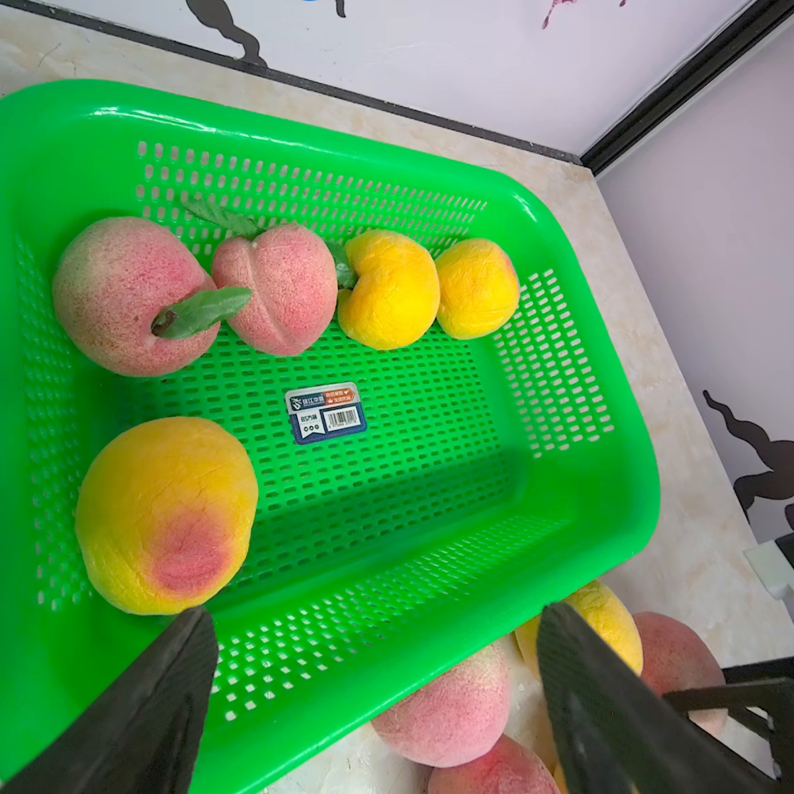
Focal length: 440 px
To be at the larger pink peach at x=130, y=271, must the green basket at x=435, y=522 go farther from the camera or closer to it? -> closer
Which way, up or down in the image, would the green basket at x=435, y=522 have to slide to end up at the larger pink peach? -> up
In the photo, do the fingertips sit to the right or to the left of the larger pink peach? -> right
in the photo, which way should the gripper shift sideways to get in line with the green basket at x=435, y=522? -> right
